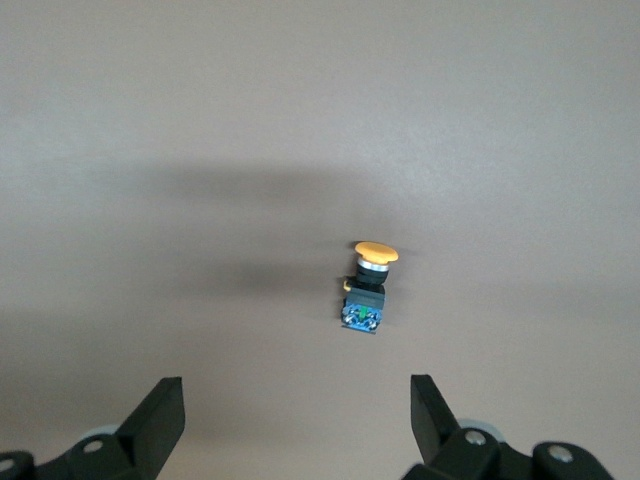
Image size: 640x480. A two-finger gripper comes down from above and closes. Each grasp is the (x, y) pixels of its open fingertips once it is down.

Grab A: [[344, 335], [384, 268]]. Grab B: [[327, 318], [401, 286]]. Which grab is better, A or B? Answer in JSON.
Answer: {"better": "B", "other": "finger_hits_object"}

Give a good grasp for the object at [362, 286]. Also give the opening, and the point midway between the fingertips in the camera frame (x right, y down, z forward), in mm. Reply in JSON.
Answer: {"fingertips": [[334, 276], [395, 290]], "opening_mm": 59, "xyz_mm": [40, 39, 367]}

